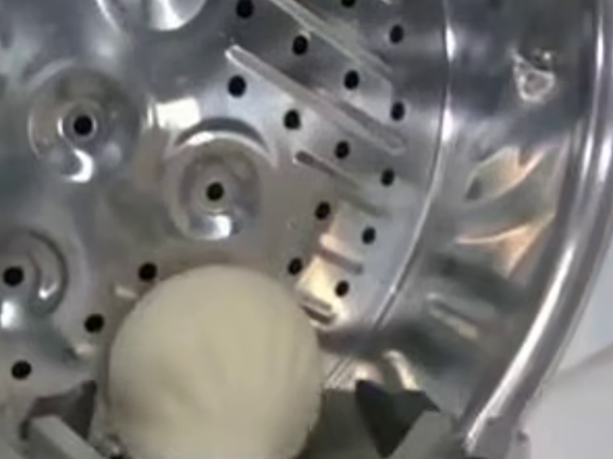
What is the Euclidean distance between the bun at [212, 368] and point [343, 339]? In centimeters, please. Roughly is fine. 7 cm
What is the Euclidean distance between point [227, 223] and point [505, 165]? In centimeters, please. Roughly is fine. 10 cm
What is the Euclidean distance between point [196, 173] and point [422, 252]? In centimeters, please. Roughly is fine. 10 cm
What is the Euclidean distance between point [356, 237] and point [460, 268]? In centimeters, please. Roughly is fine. 4 cm
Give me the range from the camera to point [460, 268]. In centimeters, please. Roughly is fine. 27 cm
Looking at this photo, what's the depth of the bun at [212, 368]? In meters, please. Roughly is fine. 0.22 m
